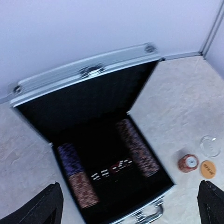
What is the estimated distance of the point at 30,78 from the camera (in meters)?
0.175

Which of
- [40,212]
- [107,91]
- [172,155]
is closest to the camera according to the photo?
[40,212]

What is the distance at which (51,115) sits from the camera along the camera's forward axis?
0.786 feet

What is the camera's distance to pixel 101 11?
1.282ft

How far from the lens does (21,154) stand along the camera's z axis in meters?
0.361

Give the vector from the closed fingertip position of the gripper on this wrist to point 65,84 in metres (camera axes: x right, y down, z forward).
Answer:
(-0.063, -0.082, 0.085)

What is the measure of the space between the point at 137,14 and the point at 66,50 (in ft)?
0.782

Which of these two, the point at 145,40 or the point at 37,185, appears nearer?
the point at 37,185

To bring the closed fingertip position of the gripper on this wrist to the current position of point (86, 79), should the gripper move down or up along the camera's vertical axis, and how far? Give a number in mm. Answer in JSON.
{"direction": "up", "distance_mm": 88}

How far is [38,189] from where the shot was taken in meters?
0.318

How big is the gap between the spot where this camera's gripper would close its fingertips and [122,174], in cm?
24.9

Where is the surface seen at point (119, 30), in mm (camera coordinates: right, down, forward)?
(20, -250, 462)

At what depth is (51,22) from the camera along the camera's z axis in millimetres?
366

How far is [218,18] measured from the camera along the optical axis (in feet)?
1.701

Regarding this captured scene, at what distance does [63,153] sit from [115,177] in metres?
0.120

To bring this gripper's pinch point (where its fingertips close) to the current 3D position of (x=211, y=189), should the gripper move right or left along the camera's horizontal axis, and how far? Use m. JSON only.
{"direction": "right", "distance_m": 0.044}

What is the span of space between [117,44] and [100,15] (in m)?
0.126

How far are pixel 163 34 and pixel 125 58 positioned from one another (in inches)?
16.58

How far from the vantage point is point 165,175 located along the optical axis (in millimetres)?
319

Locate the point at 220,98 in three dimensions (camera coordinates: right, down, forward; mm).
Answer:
(382, -49, 492)

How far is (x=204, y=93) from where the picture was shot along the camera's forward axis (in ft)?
1.636

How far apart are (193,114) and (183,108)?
0.121 feet

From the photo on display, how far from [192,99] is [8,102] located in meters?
0.586

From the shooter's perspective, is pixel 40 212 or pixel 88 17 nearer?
pixel 40 212

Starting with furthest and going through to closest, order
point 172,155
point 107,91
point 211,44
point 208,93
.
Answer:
point 211,44, point 208,93, point 172,155, point 107,91

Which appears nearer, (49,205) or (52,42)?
(49,205)

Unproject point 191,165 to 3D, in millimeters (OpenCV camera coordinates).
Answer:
(175, 121, 323)
